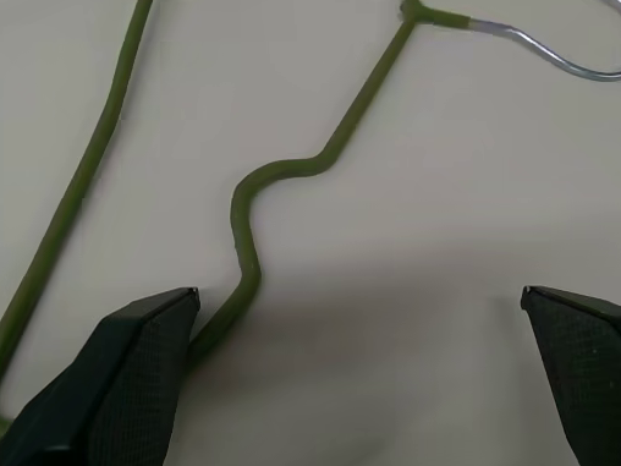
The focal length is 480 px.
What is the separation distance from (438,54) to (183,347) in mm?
119

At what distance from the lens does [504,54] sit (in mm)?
158

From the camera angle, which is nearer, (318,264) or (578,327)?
(578,327)

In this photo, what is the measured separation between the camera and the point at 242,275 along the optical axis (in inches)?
4.24

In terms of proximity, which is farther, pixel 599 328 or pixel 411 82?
pixel 411 82

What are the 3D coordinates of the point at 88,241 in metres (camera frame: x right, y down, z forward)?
(-0.049, 0.002, 0.107)

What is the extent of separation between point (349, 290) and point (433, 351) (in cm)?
2.4

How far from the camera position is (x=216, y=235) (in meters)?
0.11

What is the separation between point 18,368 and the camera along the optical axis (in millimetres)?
94

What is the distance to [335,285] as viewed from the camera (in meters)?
0.11

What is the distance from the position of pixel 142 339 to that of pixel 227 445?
3.4cm

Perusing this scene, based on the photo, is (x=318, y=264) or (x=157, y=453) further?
(x=318, y=264)

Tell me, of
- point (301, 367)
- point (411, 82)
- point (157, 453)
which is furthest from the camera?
point (411, 82)

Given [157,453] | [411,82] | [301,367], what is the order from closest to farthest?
[157,453]
[301,367]
[411,82]

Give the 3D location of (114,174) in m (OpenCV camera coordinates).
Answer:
(-0.047, -0.014, 0.115)

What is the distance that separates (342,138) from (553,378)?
0.08 meters

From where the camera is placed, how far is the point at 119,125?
122mm

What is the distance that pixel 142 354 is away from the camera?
0.07 meters

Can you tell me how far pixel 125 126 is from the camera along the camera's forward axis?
0.400 ft

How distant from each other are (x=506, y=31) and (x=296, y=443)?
14.6 centimetres

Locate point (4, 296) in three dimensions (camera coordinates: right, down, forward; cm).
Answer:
(-6.3, 1.3, 9.8)

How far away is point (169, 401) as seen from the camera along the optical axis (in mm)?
81

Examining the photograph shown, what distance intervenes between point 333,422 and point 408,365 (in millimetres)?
21
